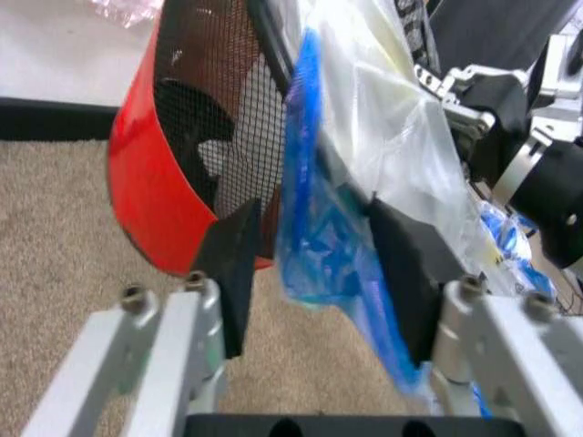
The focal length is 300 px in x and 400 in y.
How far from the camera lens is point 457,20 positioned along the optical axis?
613 millimetres

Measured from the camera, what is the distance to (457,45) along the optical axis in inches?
24.40

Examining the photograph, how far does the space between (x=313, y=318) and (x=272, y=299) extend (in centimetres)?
8.8

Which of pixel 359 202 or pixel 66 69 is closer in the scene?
pixel 359 202

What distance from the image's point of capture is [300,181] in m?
0.122

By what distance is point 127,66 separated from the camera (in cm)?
43.7

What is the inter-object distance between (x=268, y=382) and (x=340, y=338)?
7.10 inches

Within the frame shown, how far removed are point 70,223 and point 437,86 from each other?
454mm

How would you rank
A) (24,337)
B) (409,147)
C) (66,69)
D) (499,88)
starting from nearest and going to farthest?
(409,147)
(499,88)
(24,337)
(66,69)

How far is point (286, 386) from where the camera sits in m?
0.465

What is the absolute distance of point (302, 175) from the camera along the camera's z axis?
0.121 m

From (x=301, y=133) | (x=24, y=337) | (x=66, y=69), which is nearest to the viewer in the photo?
(x=301, y=133)

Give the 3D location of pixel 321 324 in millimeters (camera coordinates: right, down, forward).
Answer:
(59, 148, 567)

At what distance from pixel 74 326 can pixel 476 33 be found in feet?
2.553

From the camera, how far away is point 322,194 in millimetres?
129

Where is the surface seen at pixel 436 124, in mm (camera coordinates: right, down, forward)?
(76, -38, 153)

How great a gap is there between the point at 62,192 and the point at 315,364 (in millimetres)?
434

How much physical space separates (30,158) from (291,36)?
456mm

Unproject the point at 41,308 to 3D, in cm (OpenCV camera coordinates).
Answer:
(-28.3, 7.4, 33.5)

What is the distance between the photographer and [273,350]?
48.3cm

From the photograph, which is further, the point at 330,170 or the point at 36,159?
the point at 36,159

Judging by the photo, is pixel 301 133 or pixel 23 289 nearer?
pixel 301 133

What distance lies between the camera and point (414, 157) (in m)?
0.149
